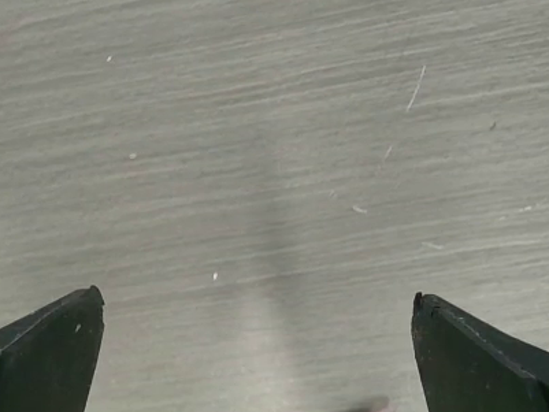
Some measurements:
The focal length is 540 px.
Measured from the camera, the closer of point (18, 400) and point (300, 353) is point (18, 400).
The estimated distance from point (336, 88) to point (18, 400) is eleven inches.
A string stretched from point (493, 267) to point (363, 300) would measure three inches.
Point (388, 299) and point (39, 44) are eleven inches apart.
From the viewpoint of this photo, point (493, 267) is twelve inches away.
